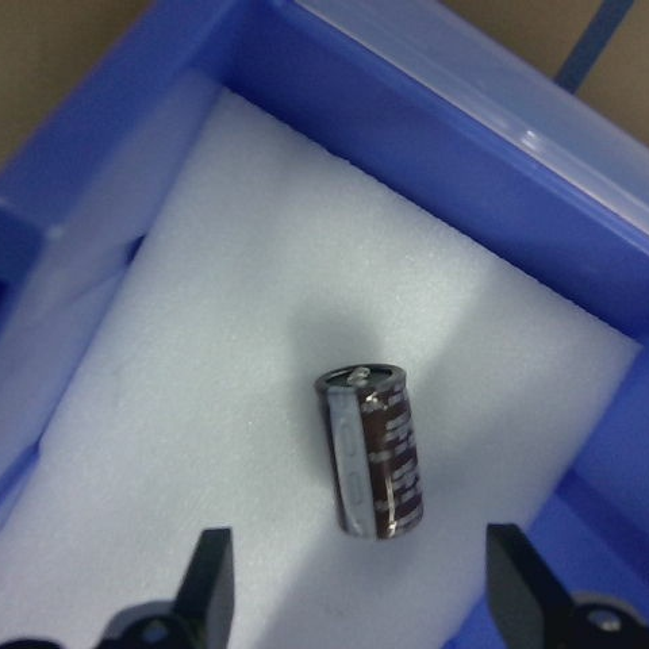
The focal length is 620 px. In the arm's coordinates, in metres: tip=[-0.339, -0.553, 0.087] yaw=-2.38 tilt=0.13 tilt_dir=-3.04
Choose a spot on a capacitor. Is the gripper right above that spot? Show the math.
Capacitor: pixel (364, 398)
Spot straight below the gripper: (327, 459)
Gap right in the picture ~ 0.011 m
Gap up in the picture ~ 0.025 m
Picture right, in the arm's axes = (cos(yaw), sin(yaw)) = (cos(-2.38), sin(-2.38)) = (-0.724, -0.690)
Picture up, in the arm's axes = (-sin(yaw), cos(yaw)) = (0.690, -0.724)
Move = gap right * picture right + gap up * picture up = 0.011 * (-0.724, -0.690) + 0.025 * (0.690, -0.724) = (0.009, -0.026) m
Goal = tip + move = (-0.339, -0.553) + (0.009, -0.026) = (-0.330, -0.579) m
Length of the move = sqrt(0.009**2 + (-0.026)**2) = 0.028 m
Lined up (within 0.02 m)? 0.028 >= 0.02, so no
